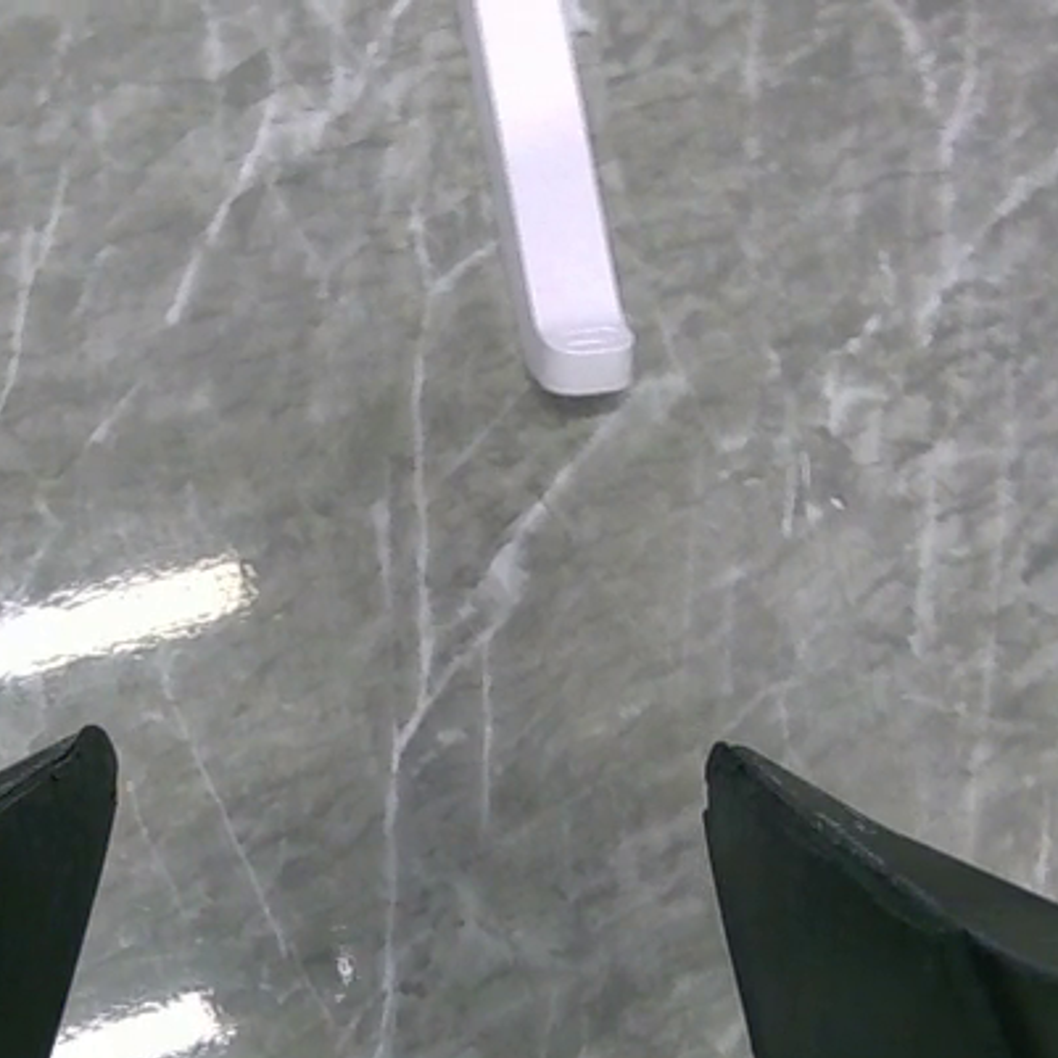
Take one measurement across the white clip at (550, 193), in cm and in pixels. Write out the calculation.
True size: about 3.3 cm
Opposite edges: (496, 205), (596, 184)
Size in pixels = sqrt((596 - 496)^2 + (205 - 184)^2) = 102 px
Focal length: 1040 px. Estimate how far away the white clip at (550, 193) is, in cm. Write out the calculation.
Distance from the camera = focal length * true size / size in pixels = 1040 * 3.3 / 102 = 33.6 cm
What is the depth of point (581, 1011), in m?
0.330
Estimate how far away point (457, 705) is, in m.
0.329
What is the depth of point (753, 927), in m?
0.126
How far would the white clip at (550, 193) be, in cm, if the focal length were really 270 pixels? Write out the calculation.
Distance from the camera = focal length * true size / size in pixels = 270 * 3.3 / 102 = 8.7 cm
